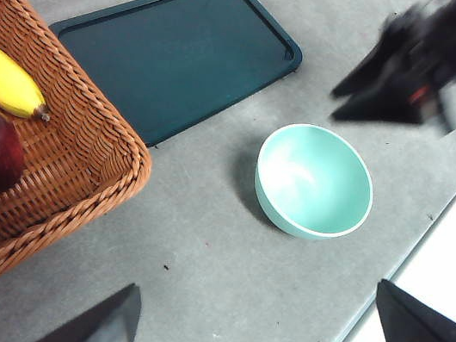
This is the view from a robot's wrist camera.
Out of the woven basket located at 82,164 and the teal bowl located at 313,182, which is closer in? The woven basket, by the look of it.
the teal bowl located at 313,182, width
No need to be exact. 12cm or so.
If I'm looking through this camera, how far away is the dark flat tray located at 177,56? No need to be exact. Looks like 44cm.
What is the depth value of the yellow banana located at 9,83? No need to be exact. Roughly 31cm.
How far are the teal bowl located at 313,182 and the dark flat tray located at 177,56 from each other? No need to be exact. They're about 21cm apart.
